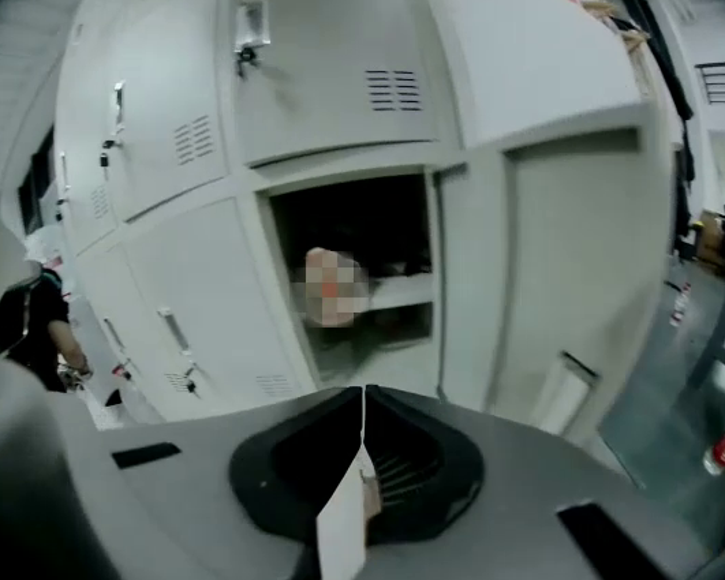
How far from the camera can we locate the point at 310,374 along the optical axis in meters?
0.375

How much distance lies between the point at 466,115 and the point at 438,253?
0.199 meters

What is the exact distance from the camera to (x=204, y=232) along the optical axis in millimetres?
264

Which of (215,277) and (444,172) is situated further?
(215,277)

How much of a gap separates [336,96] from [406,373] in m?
0.520

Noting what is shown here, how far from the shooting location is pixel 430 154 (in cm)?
23.8

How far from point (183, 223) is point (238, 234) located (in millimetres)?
102

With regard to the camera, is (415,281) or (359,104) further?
(415,281)

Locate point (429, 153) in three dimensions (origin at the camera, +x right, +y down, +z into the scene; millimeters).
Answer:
(89, -182, 237)

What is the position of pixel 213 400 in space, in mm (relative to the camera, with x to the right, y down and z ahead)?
(-365, 272, 410)

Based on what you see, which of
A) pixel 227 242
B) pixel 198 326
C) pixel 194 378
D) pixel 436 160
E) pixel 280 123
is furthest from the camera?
pixel 194 378

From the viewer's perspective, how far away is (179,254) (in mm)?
274

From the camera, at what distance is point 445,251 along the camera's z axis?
11.12 inches

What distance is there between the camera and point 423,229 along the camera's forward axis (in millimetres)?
464

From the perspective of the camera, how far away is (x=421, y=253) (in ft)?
1.482

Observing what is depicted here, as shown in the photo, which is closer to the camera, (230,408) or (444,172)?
(444,172)

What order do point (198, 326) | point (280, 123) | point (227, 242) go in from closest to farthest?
point (280, 123) < point (227, 242) < point (198, 326)

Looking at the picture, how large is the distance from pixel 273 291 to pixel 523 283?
1.059ft

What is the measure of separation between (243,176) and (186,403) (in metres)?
0.591

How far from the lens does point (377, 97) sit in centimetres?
20.3

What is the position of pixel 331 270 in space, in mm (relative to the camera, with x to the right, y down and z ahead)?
(-53, -32, 342)

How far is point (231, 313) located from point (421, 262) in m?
0.391

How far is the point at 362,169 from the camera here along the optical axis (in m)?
0.245
